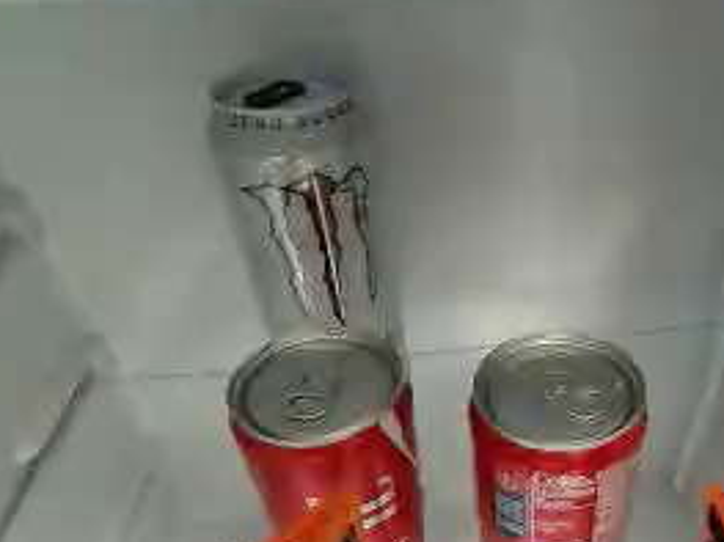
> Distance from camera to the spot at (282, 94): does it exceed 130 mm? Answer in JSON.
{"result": true}
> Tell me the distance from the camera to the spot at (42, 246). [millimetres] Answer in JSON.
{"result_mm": 375}
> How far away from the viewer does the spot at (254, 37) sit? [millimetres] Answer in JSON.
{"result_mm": 319}
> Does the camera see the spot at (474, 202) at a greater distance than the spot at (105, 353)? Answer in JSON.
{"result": false}
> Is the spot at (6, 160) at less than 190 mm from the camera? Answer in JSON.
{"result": false}
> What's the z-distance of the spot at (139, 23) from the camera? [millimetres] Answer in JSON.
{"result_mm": 322}
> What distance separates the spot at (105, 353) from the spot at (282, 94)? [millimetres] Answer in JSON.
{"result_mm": 203}
